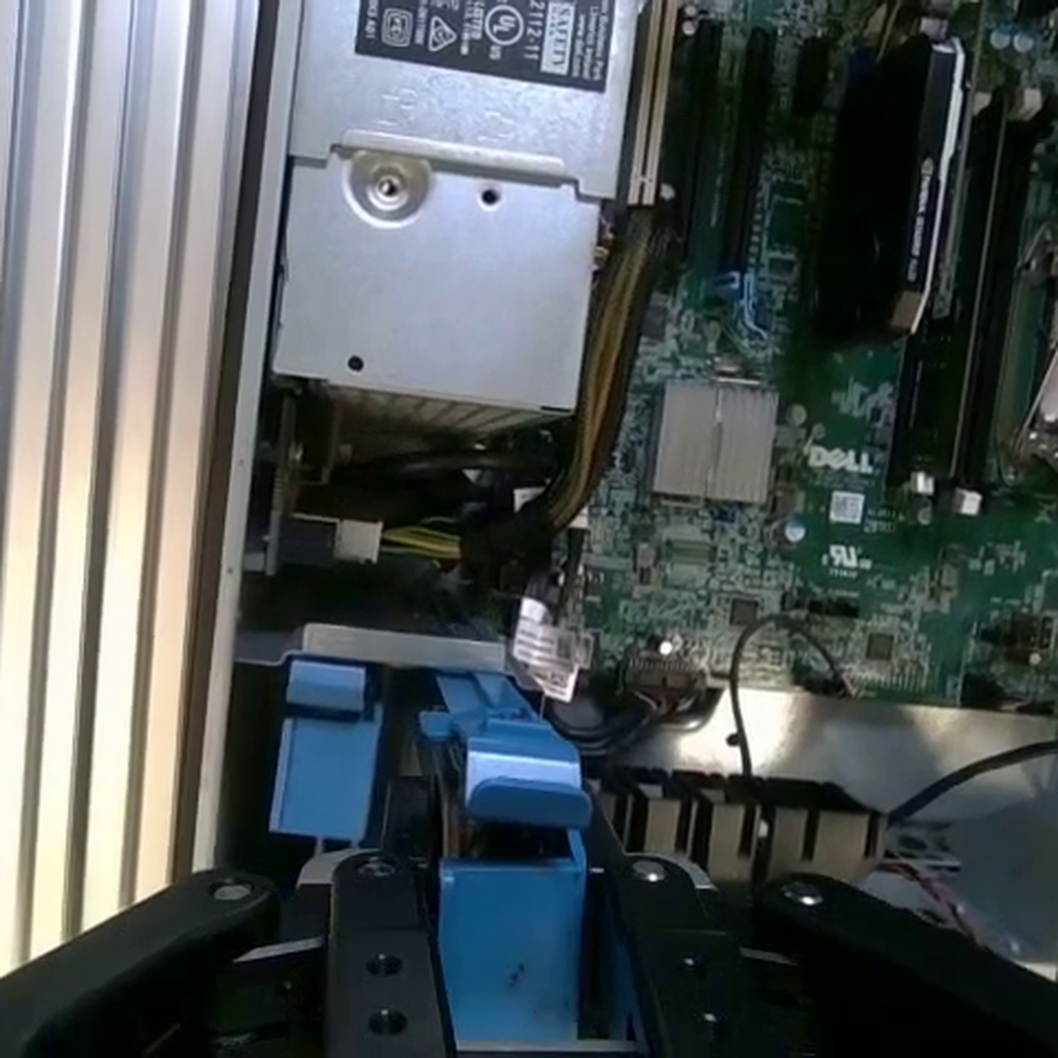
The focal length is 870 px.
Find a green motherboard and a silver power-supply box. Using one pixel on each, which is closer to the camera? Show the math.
Green motherboard: pixel (992, 607), depth ≈ 34.8 cm
Silver power-supply box: pixel (455, 122), depth ≈ 17.2 cm
Compare the depths: 17.2 < 34.8
Closer to the camera: silver power-supply box
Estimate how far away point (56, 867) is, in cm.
35.4
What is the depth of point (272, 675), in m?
0.190
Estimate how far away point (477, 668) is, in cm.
19.3
